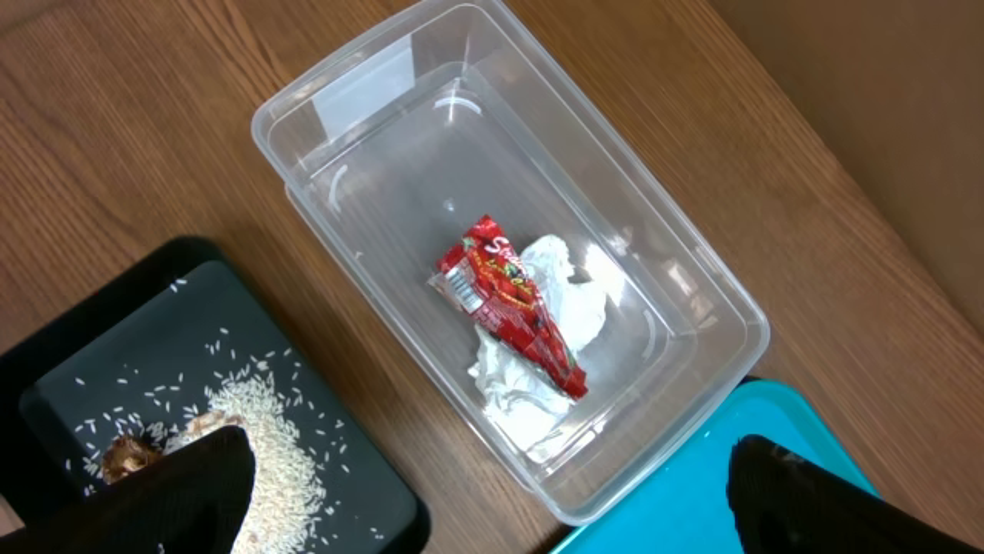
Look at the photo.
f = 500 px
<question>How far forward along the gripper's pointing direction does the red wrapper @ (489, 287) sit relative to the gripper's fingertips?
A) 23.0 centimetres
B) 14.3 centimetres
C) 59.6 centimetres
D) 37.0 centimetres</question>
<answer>A</answer>
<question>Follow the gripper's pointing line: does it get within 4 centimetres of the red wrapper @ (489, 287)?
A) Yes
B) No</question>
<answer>B</answer>
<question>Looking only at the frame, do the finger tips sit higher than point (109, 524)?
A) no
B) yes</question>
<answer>B</answer>
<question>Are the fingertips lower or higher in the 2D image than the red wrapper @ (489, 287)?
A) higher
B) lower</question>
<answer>B</answer>
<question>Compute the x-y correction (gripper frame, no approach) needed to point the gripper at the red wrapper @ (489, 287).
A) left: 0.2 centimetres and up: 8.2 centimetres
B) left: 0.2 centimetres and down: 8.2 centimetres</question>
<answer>B</answer>
